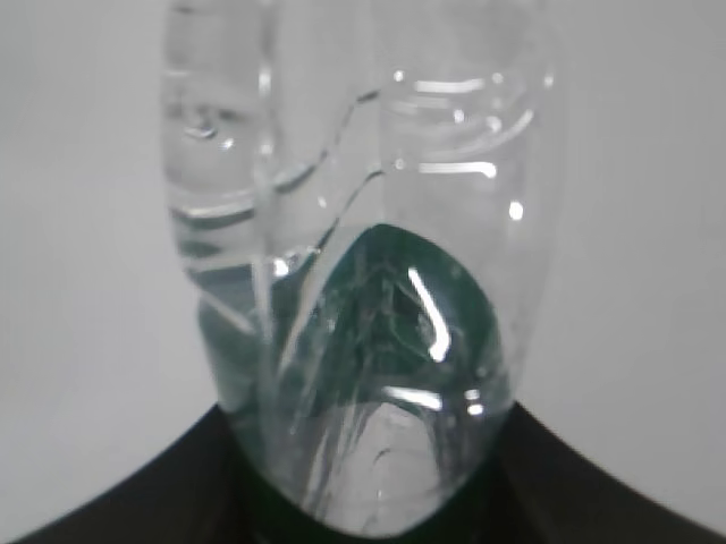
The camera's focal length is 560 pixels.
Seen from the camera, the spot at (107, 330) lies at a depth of 0.34 metres.
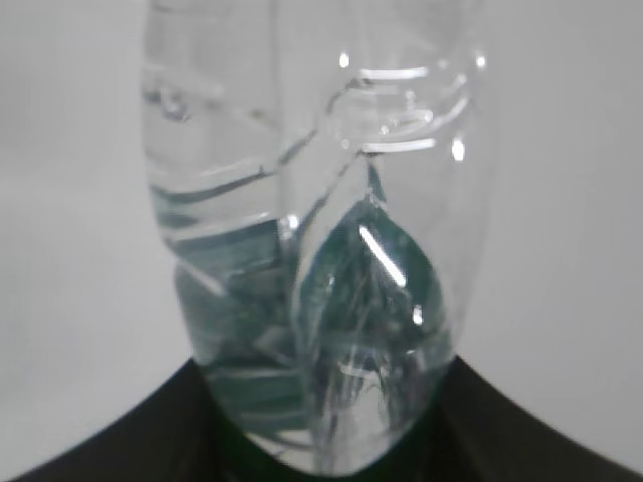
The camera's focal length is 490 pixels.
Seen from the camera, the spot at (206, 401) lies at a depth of 0.08 metres.
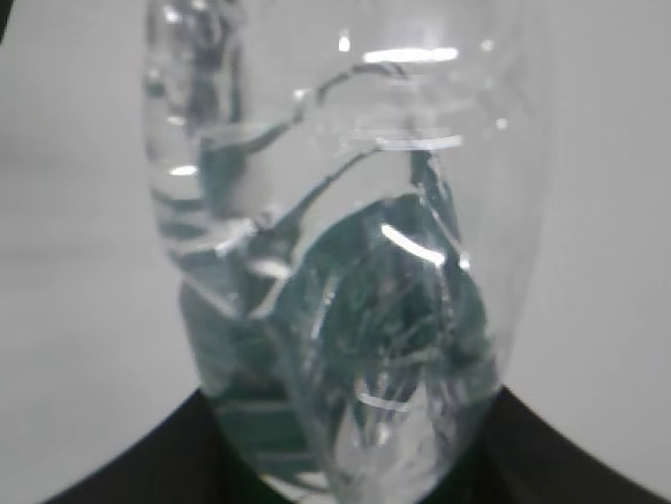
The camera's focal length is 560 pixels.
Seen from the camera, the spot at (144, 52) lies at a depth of 0.29 metres.
